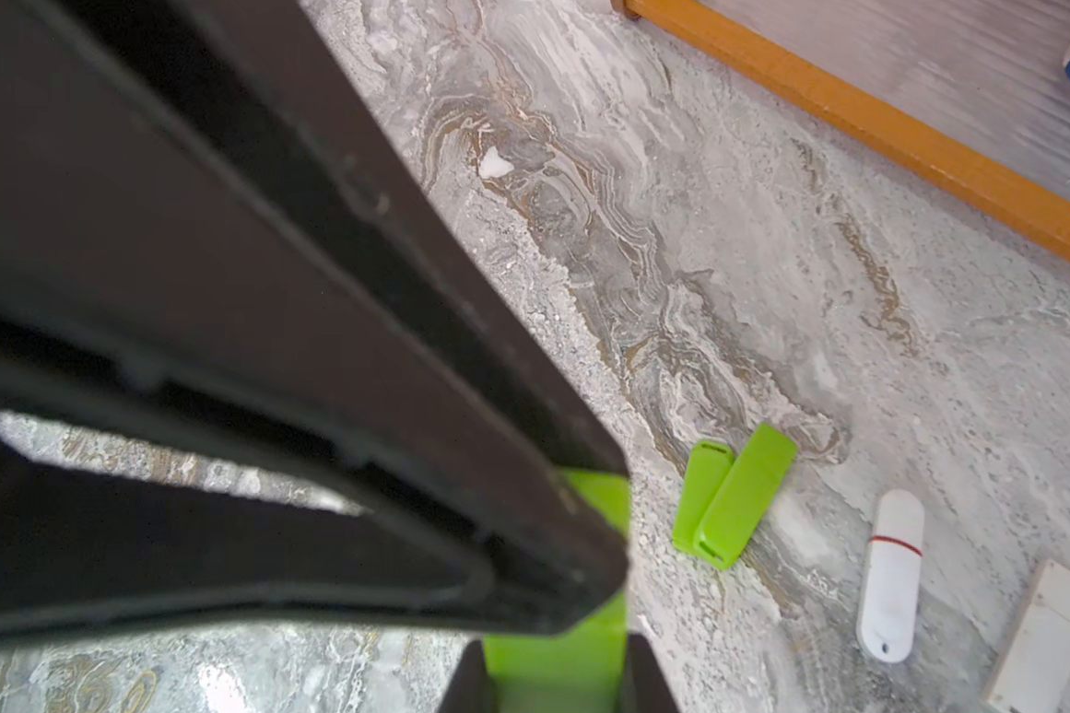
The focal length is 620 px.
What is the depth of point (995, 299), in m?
0.280
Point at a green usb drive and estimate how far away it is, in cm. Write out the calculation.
Pixel: (761, 466)
Edge pixels: (706, 560), (781, 434)
Size in pixels = √((781 - 706)² + (560 - 434)²) = 147 px
Actual size ≈ 5.7 cm
Distance from the camera = focal length · actual size / size in pixels = 620 · 5.7 / 147 = 24.0 cm
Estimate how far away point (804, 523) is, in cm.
24.9
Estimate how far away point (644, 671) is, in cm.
7.9
